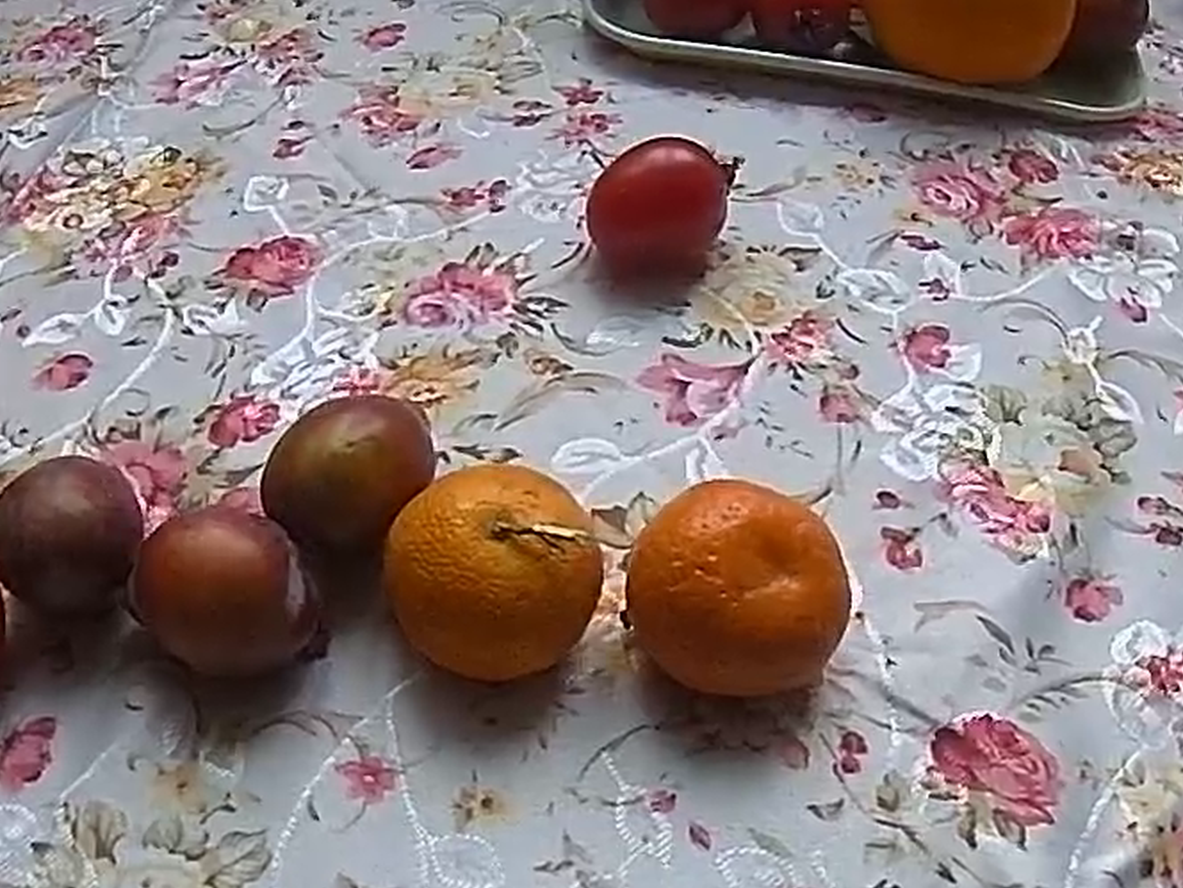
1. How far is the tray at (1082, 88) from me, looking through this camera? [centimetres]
39.5 cm
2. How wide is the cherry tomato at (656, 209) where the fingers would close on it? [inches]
1.3 in
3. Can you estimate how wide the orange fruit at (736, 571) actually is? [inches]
1.7 in
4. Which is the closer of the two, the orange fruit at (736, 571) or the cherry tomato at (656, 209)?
The orange fruit
